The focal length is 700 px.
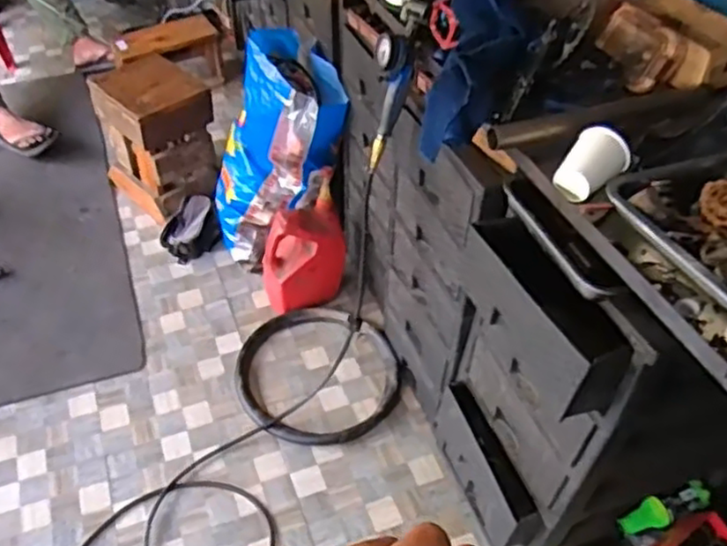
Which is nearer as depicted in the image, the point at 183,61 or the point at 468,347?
the point at 468,347

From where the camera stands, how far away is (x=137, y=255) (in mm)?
2001

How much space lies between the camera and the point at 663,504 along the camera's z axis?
1351 mm

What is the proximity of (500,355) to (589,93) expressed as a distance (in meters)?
0.455

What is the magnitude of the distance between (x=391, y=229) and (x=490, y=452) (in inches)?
21.19

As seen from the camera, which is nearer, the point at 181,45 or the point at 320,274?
the point at 320,274

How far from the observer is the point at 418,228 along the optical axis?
1.439 meters

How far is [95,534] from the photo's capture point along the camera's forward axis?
1457 millimetres

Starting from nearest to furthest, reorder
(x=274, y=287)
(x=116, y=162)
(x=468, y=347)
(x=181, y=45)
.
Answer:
1. (x=468, y=347)
2. (x=274, y=287)
3. (x=116, y=162)
4. (x=181, y=45)

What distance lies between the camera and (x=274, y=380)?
1713mm

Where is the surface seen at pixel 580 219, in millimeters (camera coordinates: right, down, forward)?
(278, -69, 930)

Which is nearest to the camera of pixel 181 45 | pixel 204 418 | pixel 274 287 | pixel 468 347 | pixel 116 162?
pixel 468 347

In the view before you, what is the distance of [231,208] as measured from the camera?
6.415ft

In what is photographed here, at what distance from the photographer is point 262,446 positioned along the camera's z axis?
1607mm

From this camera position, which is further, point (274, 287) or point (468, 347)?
point (274, 287)

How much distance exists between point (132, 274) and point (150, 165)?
32.3 cm

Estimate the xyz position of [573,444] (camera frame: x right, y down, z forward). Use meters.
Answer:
(0.321, 0.262, 1.105)

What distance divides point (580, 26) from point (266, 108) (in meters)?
0.897

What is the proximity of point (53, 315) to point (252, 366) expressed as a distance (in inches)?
22.40

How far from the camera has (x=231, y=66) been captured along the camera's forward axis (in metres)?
2.701

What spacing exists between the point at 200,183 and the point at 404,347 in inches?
33.25

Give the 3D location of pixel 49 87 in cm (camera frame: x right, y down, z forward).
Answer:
(-108.2, -63.9, 236.9)

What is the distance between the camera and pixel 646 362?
92.7 centimetres
